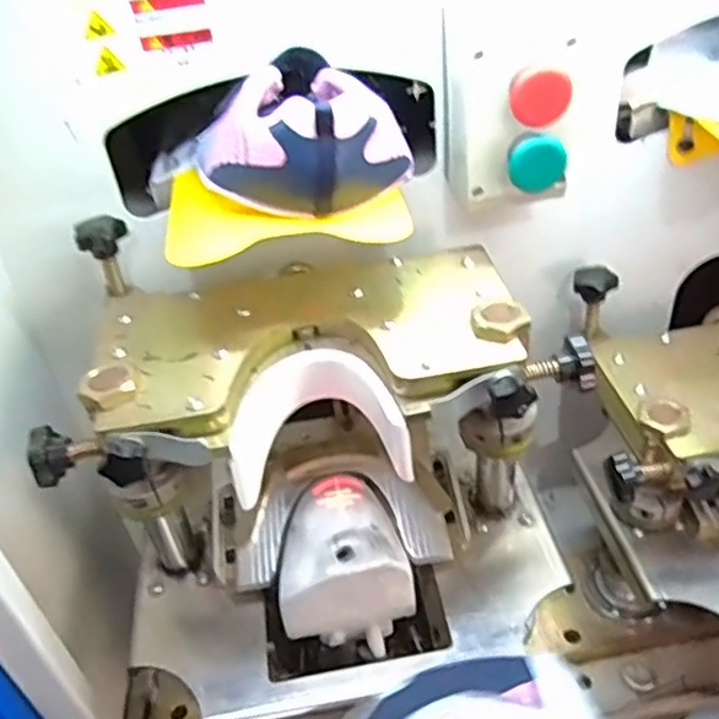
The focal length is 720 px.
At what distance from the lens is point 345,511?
0.523m

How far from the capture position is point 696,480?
1.679ft

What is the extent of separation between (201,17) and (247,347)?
0.711 feet

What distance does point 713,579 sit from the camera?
552 mm

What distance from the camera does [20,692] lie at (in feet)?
1.519

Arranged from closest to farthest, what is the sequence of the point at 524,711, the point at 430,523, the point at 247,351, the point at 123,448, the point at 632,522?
the point at 524,711, the point at 123,448, the point at 247,351, the point at 430,523, the point at 632,522

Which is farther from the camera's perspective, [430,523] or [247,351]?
[430,523]

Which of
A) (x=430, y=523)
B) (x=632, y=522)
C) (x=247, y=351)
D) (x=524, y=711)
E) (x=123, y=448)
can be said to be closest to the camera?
(x=524, y=711)

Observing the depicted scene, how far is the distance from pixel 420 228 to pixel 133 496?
0.303 m

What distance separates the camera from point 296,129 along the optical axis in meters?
0.417

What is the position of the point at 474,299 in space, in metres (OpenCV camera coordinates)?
(0.078, -0.041, 0.496)

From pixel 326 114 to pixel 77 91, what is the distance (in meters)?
0.188

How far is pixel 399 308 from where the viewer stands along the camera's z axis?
1.626 ft

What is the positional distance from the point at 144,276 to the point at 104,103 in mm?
131

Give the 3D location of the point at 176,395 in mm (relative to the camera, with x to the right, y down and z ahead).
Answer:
(-113, 22, 445)

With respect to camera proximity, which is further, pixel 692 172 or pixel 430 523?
pixel 692 172

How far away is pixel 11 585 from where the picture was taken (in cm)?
41.8

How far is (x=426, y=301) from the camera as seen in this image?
19.72 inches

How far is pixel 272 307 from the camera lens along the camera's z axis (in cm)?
50.8

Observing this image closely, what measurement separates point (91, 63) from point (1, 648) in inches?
14.66

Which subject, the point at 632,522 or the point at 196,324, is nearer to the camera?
the point at 196,324

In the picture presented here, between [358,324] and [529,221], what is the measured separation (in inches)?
7.77

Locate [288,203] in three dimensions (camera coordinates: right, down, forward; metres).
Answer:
(-0.043, -0.096, 0.446)
